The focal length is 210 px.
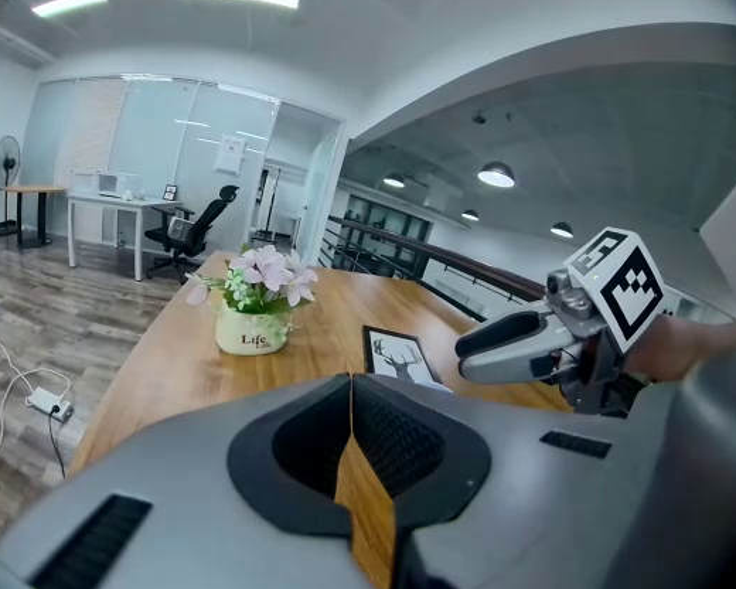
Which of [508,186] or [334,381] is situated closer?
[334,381]

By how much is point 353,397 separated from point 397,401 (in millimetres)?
32

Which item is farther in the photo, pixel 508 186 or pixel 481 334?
pixel 508 186

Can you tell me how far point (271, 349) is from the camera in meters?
0.347

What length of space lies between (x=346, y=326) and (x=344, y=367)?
153 mm

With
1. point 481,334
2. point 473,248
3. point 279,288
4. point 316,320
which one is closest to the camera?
point 481,334

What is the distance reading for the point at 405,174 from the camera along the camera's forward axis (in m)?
4.936

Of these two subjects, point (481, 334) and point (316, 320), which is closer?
point (481, 334)

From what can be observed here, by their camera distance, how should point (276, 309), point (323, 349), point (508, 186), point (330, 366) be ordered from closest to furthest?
point (276, 309), point (330, 366), point (323, 349), point (508, 186)

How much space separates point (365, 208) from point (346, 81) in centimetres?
327.1

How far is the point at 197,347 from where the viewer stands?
0.294 m

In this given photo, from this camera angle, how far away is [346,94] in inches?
90.46

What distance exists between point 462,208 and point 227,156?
17.658 feet

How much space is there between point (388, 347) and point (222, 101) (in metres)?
3.445

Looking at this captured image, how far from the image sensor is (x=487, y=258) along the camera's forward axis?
510.1cm

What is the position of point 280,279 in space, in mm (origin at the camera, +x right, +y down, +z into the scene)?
(-117, -19, 272)

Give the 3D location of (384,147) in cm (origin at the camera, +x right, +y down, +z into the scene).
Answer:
(46.2, -357.5, 454.3)

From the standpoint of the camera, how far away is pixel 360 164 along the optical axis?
470.9cm

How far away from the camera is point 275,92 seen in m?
1.950

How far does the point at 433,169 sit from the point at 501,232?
91.80 inches

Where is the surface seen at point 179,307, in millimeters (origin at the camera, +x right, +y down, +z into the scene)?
(-393, 38, 353)

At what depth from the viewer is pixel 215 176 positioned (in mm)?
2121

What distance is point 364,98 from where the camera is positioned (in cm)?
242.3
